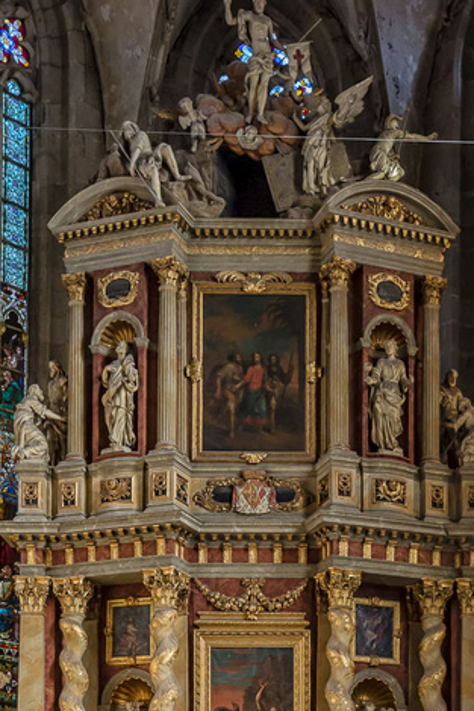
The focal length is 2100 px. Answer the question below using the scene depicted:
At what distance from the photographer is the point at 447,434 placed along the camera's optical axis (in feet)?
83.6

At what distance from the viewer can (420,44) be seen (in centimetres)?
2981

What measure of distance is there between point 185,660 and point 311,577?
1767mm

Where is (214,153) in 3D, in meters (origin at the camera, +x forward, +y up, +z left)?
(26.85, 2.59, 0.29)

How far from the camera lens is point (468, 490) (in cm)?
2497

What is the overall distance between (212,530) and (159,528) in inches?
28.0

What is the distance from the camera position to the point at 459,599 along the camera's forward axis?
24727 mm

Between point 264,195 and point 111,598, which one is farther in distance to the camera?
point 264,195

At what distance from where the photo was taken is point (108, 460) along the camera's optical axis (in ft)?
81.7

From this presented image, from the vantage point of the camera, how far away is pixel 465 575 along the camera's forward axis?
974 inches

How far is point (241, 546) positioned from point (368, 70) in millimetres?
8378

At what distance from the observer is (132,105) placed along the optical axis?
29693mm

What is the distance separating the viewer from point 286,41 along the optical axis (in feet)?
102

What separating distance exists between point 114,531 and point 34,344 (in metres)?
5.32

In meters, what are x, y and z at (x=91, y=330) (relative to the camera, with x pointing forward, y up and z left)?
(25.72, 0.31, 1.78)

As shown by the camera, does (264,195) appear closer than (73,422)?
No

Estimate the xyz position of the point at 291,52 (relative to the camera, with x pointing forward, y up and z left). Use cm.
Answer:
(2596, 375, -67)

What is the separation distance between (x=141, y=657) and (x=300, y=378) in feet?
12.6

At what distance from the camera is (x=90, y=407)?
1001 inches

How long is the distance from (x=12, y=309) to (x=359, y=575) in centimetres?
739
